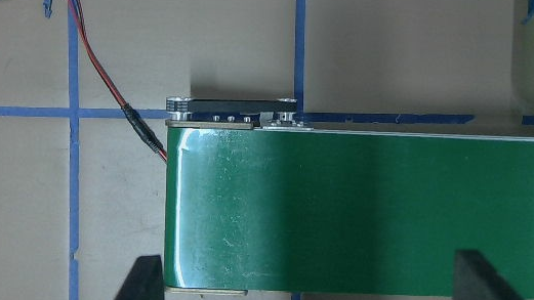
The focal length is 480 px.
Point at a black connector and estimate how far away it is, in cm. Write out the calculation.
Pixel: (139, 126)
Endpoints: (124, 105), (160, 153)
Apparent size = √((160 - 124)² + (153 - 105)²) = 60 px
True size ≈ 6.3 cm
Distance from the camera = focal length × true size / apparent size = 480 × 6.3 / 60 = 50.4 cm
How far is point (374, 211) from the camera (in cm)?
43.5
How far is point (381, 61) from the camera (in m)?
0.503
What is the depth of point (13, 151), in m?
0.508
